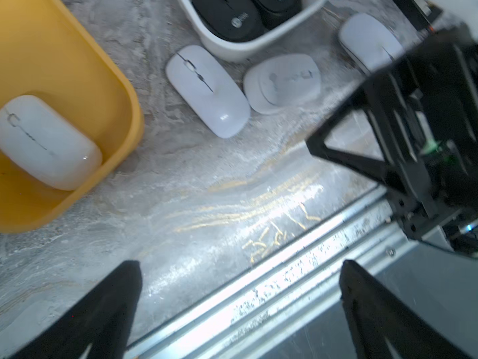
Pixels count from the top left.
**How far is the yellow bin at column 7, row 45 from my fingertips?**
Approx. 13.3 inches.

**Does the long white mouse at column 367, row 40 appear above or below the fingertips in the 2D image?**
Above.

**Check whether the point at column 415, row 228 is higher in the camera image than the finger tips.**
Yes.

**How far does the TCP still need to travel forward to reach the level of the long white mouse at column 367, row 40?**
Approx. 10.1 inches.

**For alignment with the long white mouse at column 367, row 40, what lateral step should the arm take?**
6.5 inches right.

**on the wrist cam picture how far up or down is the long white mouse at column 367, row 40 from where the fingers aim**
2.8 inches up.

